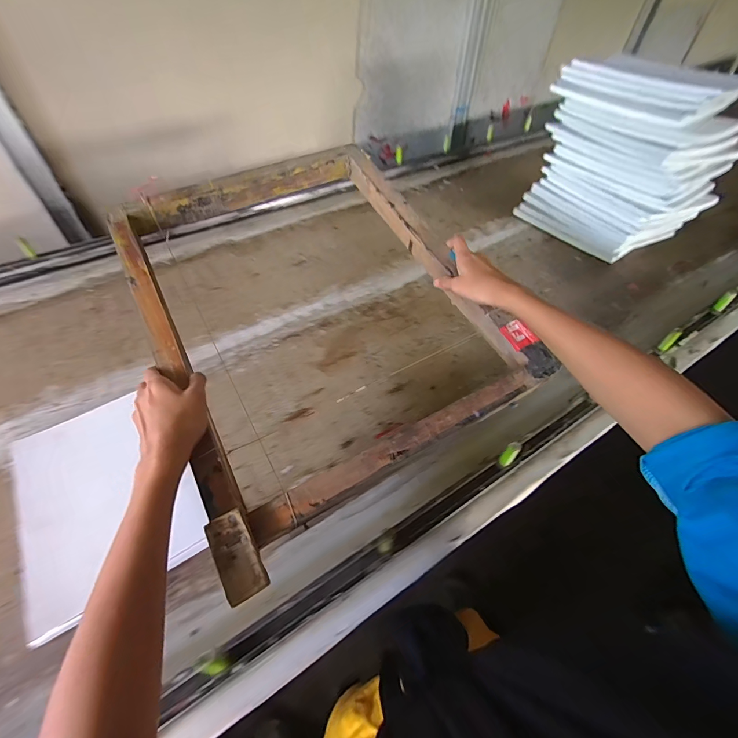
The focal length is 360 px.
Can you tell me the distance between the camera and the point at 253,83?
3.556ft

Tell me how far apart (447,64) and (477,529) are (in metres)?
1.531

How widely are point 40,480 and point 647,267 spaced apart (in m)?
1.159

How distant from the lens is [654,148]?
684 millimetres

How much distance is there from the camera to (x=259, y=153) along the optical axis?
1192 mm

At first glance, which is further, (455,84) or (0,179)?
(455,84)

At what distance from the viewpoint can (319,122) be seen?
119.7cm

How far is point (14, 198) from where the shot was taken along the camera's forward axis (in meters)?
1.115

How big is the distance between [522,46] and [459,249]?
149.5 cm

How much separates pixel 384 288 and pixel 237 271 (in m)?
0.319

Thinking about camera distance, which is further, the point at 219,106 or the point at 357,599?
the point at 219,106

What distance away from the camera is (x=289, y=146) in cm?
120.0

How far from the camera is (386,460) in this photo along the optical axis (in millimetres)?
358

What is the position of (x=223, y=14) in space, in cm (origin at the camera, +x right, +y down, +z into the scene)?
(-39.0, -95.4, 97.1)

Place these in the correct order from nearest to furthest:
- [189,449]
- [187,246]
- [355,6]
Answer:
[189,449] < [187,246] < [355,6]

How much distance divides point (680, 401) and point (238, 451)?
500 mm

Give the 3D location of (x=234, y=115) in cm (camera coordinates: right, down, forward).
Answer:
(-41.4, -78.2, 111.4)

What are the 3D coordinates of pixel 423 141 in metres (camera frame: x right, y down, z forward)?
(0.213, -0.896, 1.419)

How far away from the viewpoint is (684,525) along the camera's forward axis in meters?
0.255

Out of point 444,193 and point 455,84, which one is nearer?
point 444,193

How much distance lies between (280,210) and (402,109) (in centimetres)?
70.6

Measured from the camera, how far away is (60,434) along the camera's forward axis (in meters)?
0.484

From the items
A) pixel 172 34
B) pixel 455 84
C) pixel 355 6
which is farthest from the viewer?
pixel 455 84
